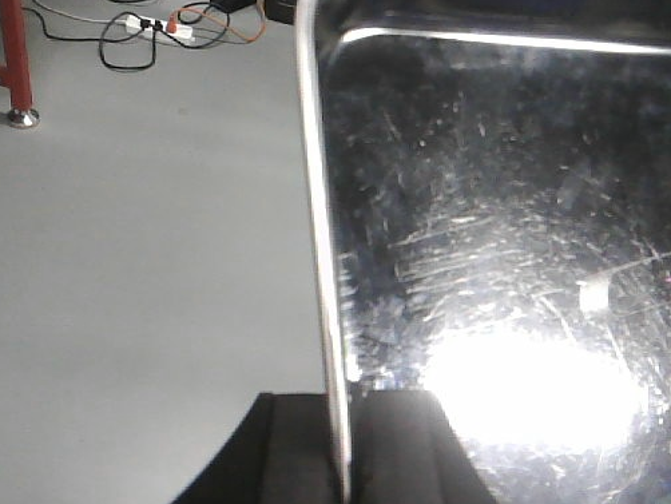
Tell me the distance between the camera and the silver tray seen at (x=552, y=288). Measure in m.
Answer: 0.157 m
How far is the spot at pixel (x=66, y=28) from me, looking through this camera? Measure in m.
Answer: 2.326 m
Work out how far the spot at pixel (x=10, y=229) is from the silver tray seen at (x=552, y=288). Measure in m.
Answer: 1.652 m
